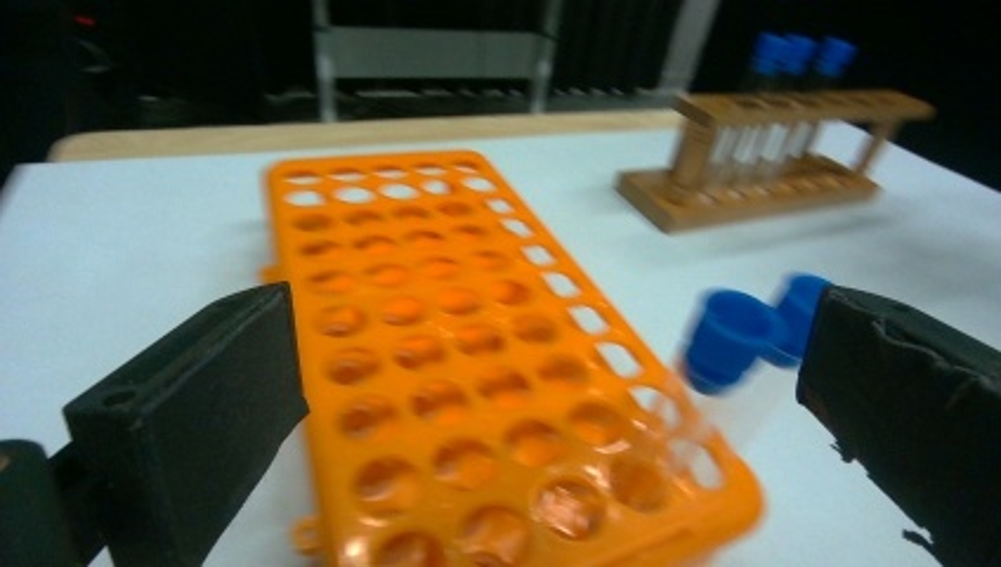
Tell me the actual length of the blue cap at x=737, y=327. It's about 0.022 meters long.
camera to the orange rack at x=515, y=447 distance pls About 0.155 meters from the camera.
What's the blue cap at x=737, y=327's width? 0.015 meters
